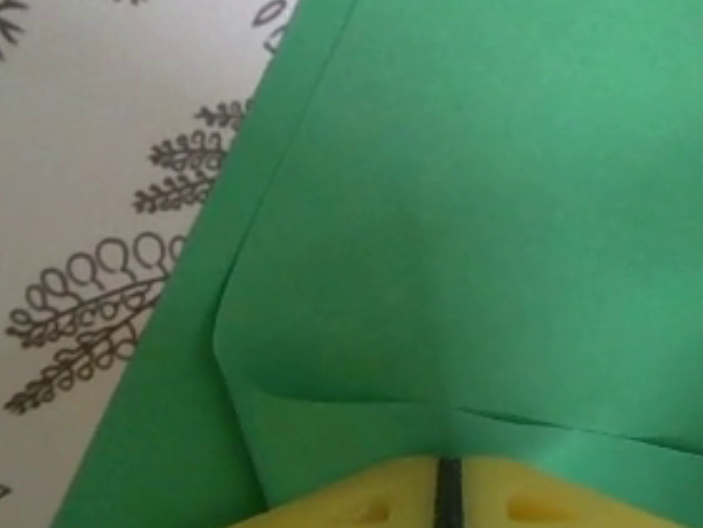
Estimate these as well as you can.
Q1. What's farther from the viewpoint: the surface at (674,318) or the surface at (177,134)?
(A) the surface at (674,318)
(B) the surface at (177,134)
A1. (A) the surface at (674,318)

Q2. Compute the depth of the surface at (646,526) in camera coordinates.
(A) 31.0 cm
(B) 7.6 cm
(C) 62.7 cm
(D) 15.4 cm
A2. (B) 7.6 cm

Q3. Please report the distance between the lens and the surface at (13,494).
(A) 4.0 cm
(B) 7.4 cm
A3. (B) 7.4 cm

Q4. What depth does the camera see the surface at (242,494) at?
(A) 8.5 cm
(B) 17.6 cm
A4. (A) 8.5 cm

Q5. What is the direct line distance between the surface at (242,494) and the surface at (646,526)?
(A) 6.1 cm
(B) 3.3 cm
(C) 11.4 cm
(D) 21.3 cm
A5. (B) 3.3 cm

